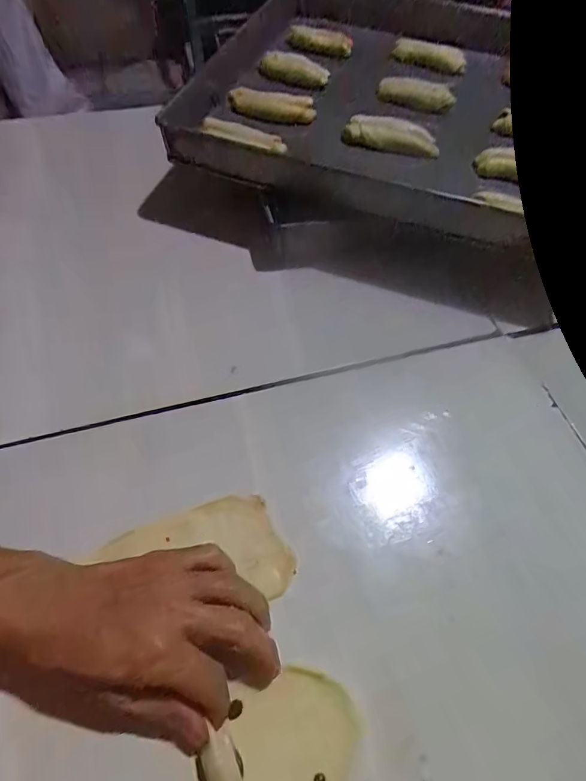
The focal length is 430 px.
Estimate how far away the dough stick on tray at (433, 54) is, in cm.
61.4
